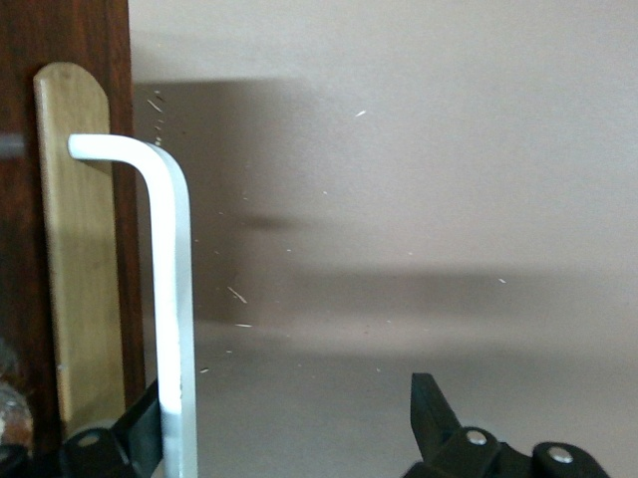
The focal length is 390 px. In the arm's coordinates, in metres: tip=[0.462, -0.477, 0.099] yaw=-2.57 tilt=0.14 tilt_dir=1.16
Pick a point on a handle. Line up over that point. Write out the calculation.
Handle: pixel (160, 169)
Spot straight below the gripper: (324, 307)
Gap right in the picture ≈ -0.030 m
Gap up in the picture ≈ 0.092 m
Picture right, in the arm's axes = (cos(yaw), sin(yaw)) = (cos(-2.57), sin(-2.57)) = (-0.841, -0.541)
Picture up, in the arm's axes = (-sin(yaw), cos(yaw)) = (0.541, -0.841)
Move = gap right * picture right + gap up * picture up = -0.030 * (-0.841, -0.541) + 0.092 * (0.541, -0.841) = (0.075, -0.061) m
New position = tip + move = (0.462, -0.477) + (0.075, -0.061) = (0.537, -0.538) m
Distance to move = sqrt(0.075^2 + (-0.061)^2) = 0.097 m
Lined up to begin with (within 0.02 m)? 0.097 >= 0.02, so no
